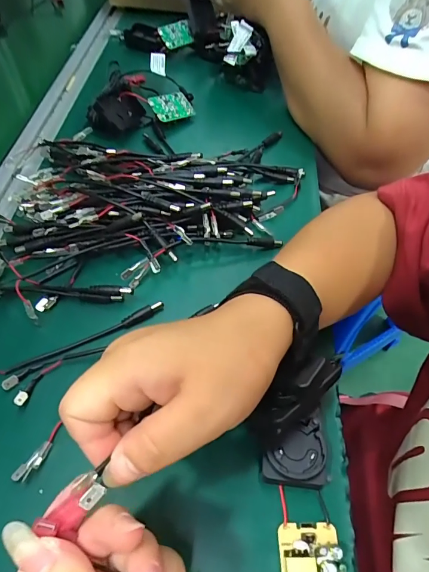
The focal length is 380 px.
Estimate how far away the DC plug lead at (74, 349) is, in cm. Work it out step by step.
Opposite edges: (13, 403), (161, 301)
Real size ≈ 13.6 cm
Apparent size = √((161 - 13)² + (403 - 301)²) = 180 px
Depth = focal length · real size / apparent size = 380 · 13.6 / 180 = 28.7 cm
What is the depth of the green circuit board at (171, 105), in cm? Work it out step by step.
Opposite edges: (152, 111), (191, 103)
Real size ≈ 4.6 cm
Apparent size = √((191 - 152)² + (111 - 103)²) = 40 px
Depth = focal length · real size / apparent size = 380 · 4.6 / 40 = 43.7 cm
